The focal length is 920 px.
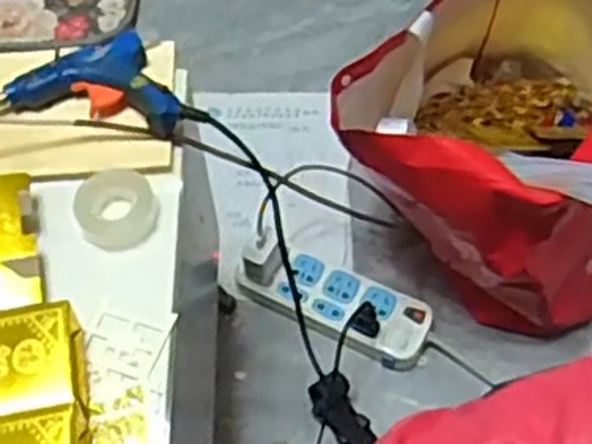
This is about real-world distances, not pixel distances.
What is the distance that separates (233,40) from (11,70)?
548 mm

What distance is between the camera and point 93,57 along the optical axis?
653 mm

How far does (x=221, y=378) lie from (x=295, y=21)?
501 mm

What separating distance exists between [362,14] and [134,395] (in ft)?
2.504

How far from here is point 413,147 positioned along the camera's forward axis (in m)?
0.783

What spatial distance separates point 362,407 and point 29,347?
18.71 inches

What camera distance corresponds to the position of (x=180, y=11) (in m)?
1.207

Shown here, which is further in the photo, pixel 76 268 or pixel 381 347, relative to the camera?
pixel 381 347

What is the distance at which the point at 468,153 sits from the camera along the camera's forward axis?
77.8 centimetres

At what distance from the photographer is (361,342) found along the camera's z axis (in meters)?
0.958

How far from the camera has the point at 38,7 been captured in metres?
1.159

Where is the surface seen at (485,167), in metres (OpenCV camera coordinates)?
(0.158, -0.046, 0.778)

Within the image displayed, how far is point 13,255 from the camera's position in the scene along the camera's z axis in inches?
23.50

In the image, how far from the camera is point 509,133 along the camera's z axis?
3.184 ft

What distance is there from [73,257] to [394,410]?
0.443 meters

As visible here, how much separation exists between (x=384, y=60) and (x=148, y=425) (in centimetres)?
42.7

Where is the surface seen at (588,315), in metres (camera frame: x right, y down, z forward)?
(0.296, 0.093, 0.967)

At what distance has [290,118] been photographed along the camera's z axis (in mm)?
1122

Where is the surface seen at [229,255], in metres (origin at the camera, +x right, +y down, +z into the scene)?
(-0.078, 0.038, 1.057)
